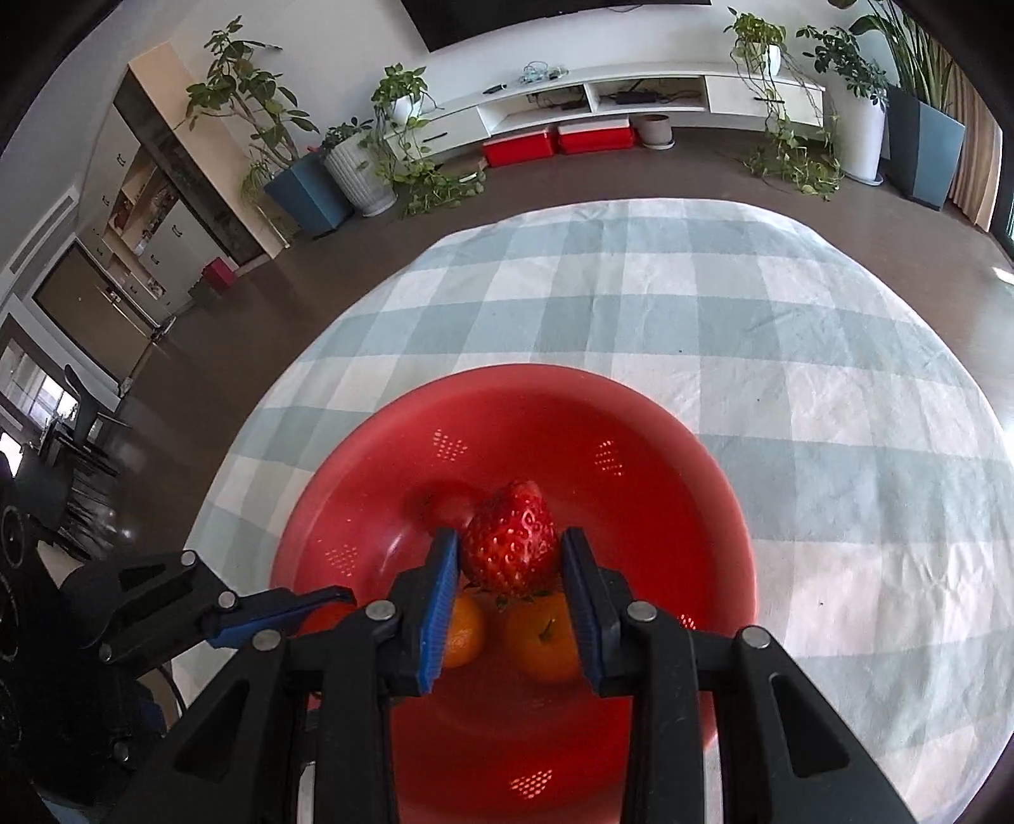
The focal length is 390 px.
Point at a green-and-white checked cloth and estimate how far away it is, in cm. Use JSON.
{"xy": [793, 355], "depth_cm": 18.2}
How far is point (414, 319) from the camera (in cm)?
30.9
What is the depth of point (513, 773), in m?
0.11
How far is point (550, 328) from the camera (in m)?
0.25
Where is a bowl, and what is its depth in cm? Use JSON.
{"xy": [698, 482], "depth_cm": 11.9}
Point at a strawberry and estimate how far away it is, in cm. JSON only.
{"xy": [511, 539], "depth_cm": 10.9}
